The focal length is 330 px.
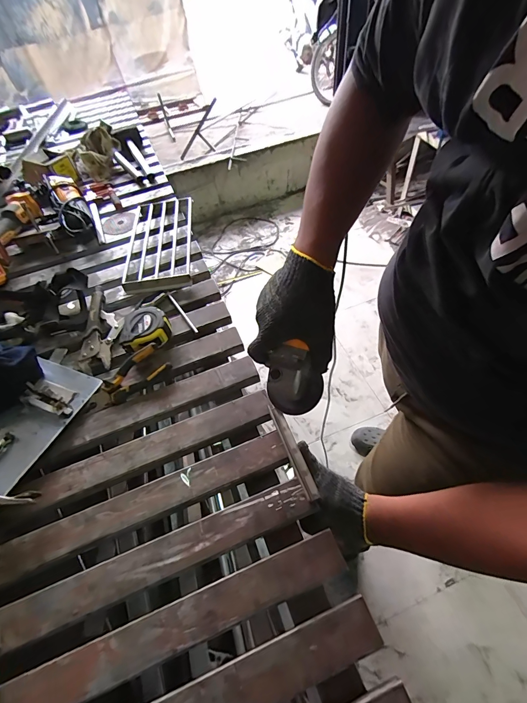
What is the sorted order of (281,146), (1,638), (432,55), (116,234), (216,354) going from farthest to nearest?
(281,146) → (116,234) → (216,354) → (1,638) → (432,55)

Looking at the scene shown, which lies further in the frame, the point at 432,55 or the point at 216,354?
the point at 216,354

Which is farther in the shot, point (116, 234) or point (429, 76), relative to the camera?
point (116, 234)

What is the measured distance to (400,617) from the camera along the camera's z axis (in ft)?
3.340

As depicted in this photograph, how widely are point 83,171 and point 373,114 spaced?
1028 mm

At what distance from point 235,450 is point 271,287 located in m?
0.249

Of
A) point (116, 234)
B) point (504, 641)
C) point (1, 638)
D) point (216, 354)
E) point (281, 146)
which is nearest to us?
point (1, 638)

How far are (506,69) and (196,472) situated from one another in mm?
510

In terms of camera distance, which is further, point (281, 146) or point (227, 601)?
point (281, 146)

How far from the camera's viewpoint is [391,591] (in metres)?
1.065

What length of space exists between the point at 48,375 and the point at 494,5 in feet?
2.332

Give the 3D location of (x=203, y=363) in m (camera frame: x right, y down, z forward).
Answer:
(-0.113, 0.023, 0.617)

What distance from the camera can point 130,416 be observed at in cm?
54.4

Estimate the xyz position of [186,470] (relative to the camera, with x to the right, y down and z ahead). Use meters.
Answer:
(-0.115, 0.175, 0.484)

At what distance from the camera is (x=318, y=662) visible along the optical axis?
1.160 feet

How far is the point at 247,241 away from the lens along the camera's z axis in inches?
85.69

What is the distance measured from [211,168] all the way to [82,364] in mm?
1881

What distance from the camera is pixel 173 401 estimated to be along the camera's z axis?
556mm

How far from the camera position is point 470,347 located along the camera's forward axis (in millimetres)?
321

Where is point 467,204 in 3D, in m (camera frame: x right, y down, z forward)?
(0.170, -0.123, 0.273)

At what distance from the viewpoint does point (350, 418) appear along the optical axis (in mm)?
1420

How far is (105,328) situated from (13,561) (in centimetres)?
40.1

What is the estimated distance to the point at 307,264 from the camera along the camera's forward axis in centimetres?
40.7
